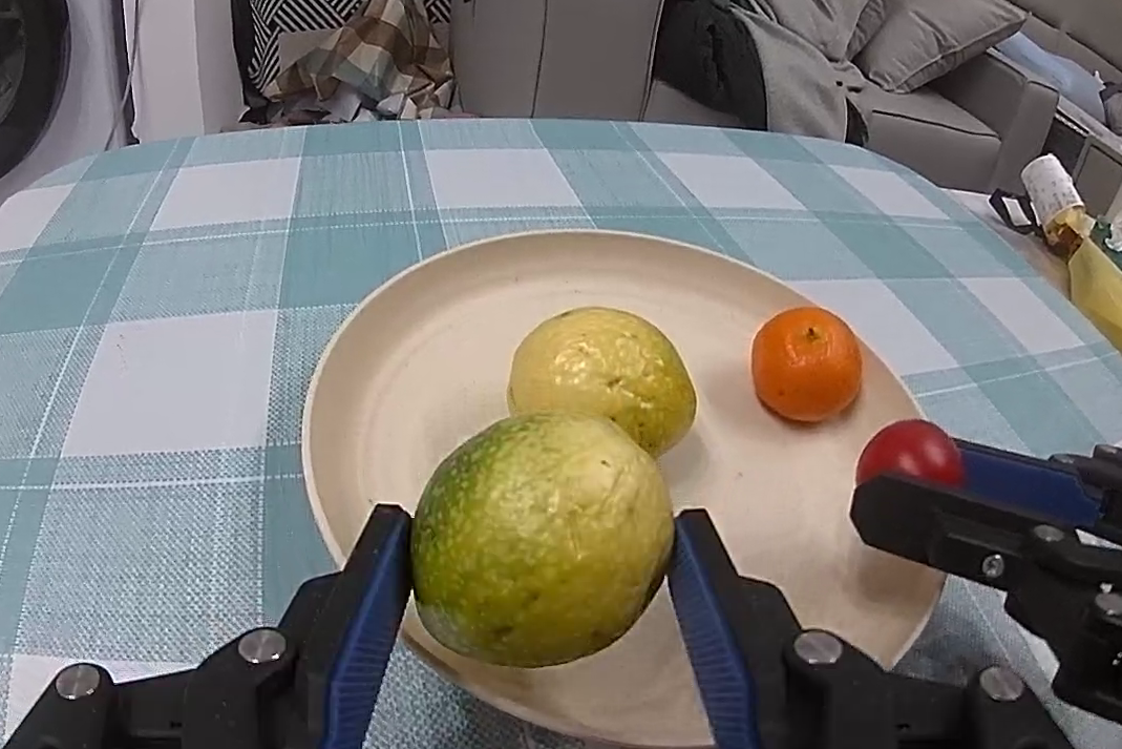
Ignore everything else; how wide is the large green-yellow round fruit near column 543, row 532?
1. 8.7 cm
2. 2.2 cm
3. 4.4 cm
3.
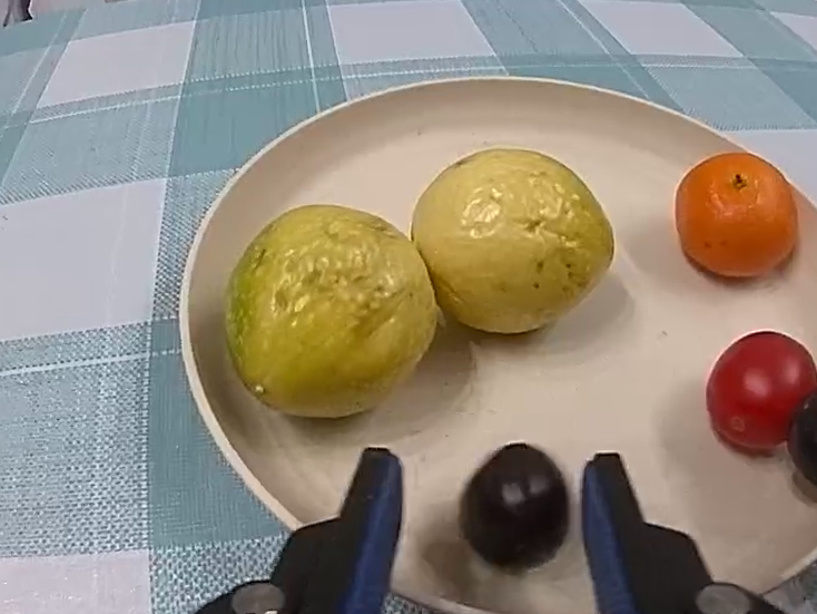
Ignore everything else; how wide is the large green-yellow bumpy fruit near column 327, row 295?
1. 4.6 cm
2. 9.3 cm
1.
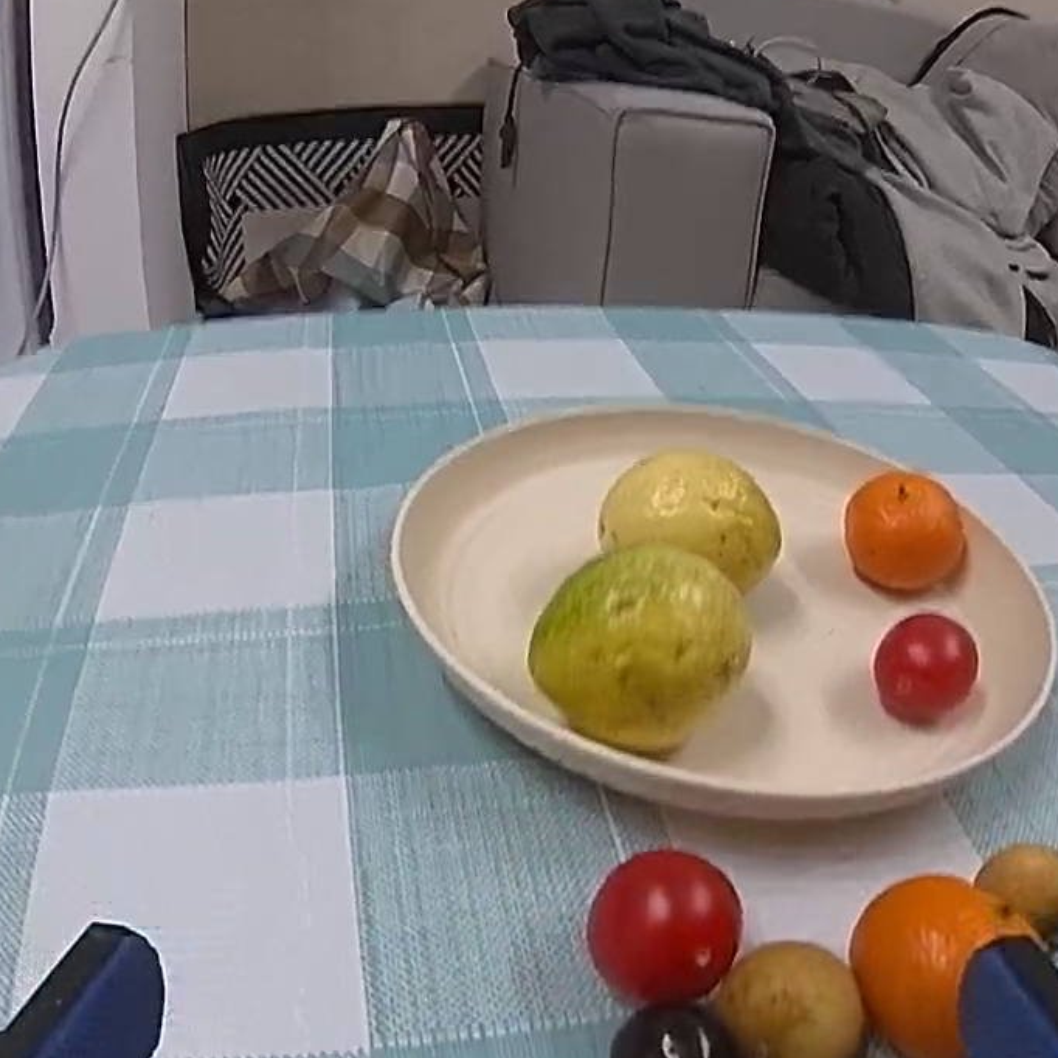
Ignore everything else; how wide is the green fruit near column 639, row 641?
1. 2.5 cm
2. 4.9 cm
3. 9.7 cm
2.
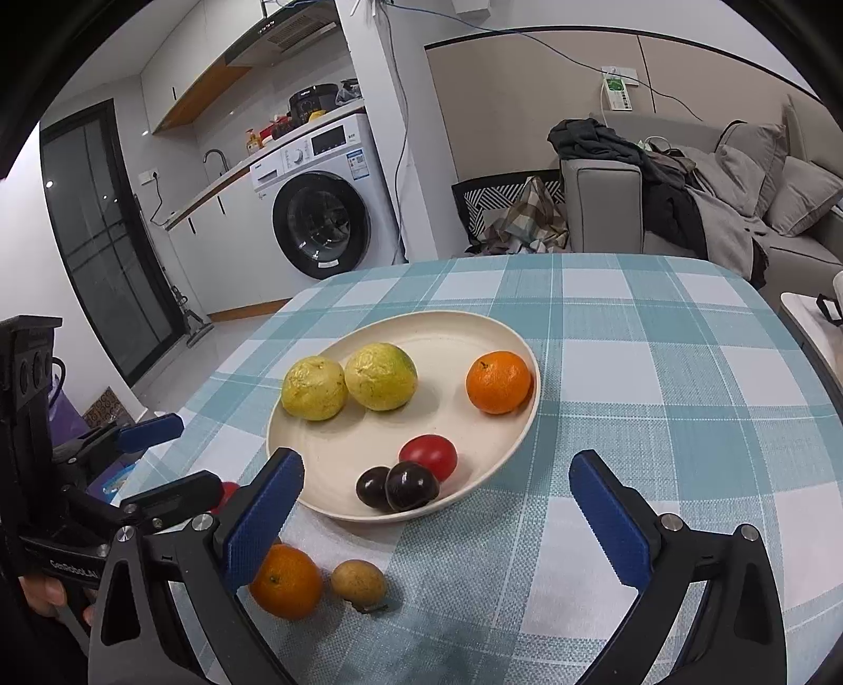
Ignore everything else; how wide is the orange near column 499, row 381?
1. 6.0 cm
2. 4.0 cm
2.
